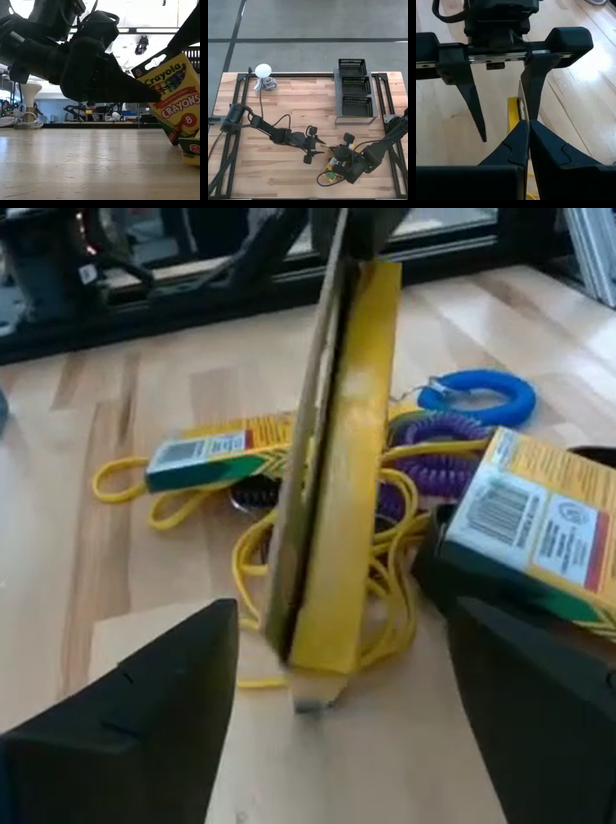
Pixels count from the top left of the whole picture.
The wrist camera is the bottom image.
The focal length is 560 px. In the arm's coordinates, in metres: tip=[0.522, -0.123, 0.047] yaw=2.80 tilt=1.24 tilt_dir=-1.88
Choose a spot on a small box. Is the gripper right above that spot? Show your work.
Small box: pixel (221, 460)
Going straight down, the gripper lands at: (361, 769)
Gap right in the picture ≈ -0.045 m
Gap up in the picture ≈ 0.115 m
Picture right, in the arm's axes = (cos(yaw), sin(yaw)) = (cos(2.80), sin(2.80)) = (-0.942, 0.335)
Picture up, in the arm's axes = (-sin(yaw), cos(yaw)) = (-0.335, -0.942)
Move = gap right × picture right + gap up × picture up = -0.045 × (-0.942, 0.335) + 0.115 × (-0.335, -0.942) = (0.004, -0.123) m
Goal = tip + move = (0.522, -0.123) + (0.004, -0.123) = (0.526, -0.246) m
Length of the move = √(0.004² + (-0.123)²) = 0.123 m
Lined up (within 0.02 m)? 0.123 ≥ 0.02, so no
